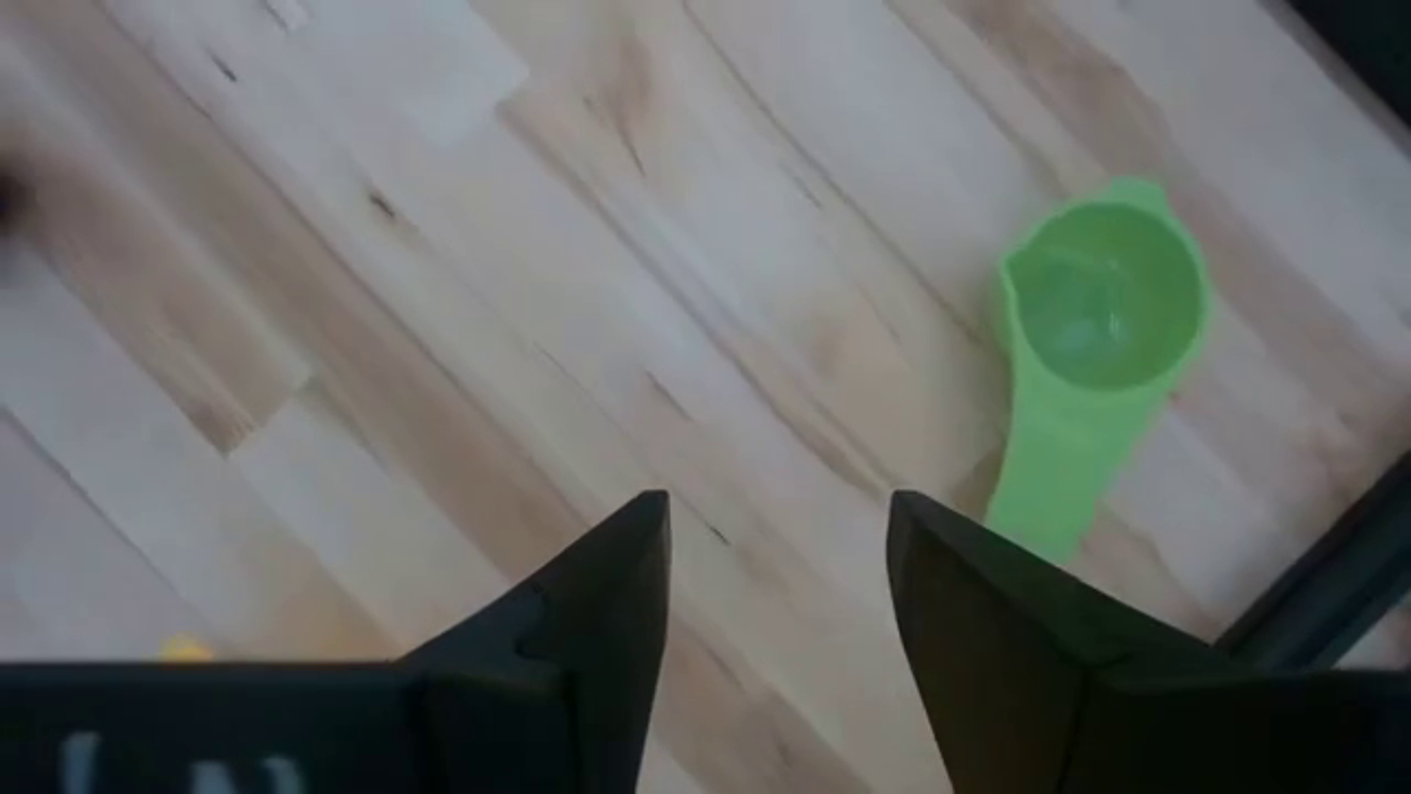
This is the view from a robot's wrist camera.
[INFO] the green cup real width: 5.9 cm
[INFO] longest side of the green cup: 10.1 cm
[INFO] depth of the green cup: 25.3 cm
